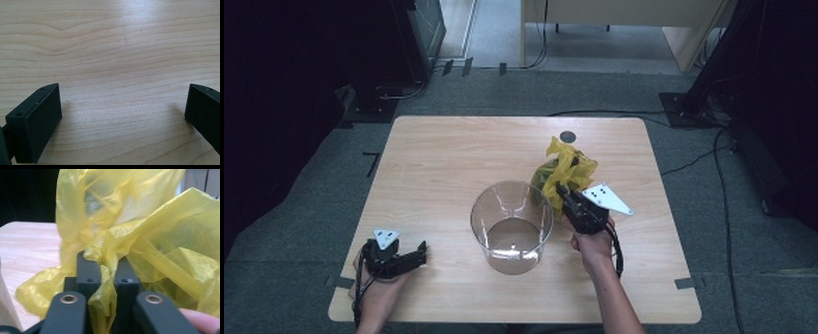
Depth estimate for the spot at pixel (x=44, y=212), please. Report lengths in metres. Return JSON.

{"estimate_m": 1.337}

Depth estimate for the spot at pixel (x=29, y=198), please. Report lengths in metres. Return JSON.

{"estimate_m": 1.232}

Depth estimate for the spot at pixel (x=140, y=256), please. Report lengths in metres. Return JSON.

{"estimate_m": 0.116}

